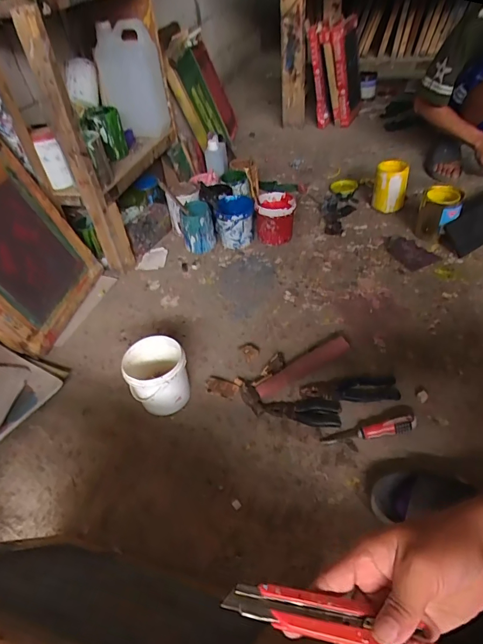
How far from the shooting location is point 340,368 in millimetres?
847

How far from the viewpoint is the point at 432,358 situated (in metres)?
0.85

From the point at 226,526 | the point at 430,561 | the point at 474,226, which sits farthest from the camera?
the point at 474,226

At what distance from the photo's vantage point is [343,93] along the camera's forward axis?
63.88 inches

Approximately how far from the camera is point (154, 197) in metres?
1.32

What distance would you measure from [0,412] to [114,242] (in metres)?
0.51

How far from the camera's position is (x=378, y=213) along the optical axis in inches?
48.71

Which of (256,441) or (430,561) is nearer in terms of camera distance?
(430,561)

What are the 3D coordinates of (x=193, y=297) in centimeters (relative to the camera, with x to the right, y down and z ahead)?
(-13.0, -6.6, 108.6)

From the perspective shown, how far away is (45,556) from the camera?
1.724 ft

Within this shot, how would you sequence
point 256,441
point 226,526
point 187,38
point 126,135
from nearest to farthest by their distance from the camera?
point 226,526 < point 256,441 < point 126,135 < point 187,38

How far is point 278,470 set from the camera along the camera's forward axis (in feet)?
2.38

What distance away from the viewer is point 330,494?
0.68 m

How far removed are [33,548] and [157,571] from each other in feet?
0.56

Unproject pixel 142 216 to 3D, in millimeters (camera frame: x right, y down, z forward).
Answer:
(-302, -320, 1221)

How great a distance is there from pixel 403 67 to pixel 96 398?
2099 mm

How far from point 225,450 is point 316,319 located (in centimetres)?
38.9

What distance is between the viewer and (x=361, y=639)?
289 mm

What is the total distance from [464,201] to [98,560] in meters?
1.10

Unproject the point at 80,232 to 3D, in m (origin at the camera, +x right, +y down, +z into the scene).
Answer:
(-0.465, -0.258, 1.162)

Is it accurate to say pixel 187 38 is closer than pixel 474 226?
No

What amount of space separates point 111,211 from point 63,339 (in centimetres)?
35.7

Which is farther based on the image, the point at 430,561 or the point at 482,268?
the point at 482,268
